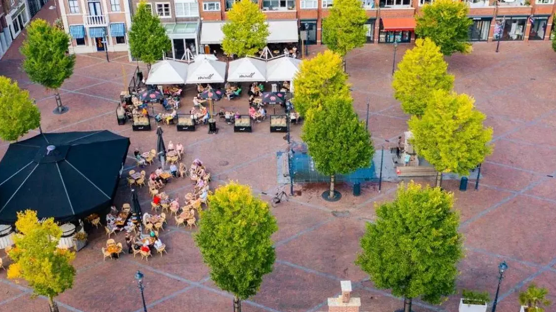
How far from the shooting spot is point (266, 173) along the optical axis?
40.1 metres

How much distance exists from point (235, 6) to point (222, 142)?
1499 centimetres

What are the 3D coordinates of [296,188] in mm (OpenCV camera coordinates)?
(1220, 2096, 38644)

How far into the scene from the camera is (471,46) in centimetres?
5846

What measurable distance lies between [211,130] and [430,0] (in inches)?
1114

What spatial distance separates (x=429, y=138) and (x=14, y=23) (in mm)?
49728

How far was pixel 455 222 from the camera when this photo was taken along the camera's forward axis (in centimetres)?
2577

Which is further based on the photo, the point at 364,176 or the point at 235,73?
the point at 235,73

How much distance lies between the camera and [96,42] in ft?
198

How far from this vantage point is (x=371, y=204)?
36.9 meters

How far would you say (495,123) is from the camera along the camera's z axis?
45853 mm

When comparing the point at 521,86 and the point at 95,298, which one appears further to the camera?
the point at 521,86

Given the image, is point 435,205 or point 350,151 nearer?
point 435,205

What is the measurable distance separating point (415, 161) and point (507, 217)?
7.22 meters

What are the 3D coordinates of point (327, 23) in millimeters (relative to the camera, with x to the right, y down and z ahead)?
(4516, -12004, 53578)

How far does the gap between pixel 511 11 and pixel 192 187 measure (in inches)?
1544

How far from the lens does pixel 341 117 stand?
3429 cm

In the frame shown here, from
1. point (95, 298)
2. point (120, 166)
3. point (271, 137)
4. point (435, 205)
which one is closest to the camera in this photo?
point (435, 205)

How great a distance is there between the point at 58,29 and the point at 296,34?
864 inches

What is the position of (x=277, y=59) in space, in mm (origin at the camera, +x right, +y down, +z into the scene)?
(-40, -8156, 50293)

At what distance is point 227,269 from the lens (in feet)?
85.1

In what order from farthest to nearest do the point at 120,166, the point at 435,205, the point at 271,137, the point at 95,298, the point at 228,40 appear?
the point at 228,40 → the point at 271,137 → the point at 120,166 → the point at 95,298 → the point at 435,205

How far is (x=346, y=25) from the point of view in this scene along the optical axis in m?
52.6
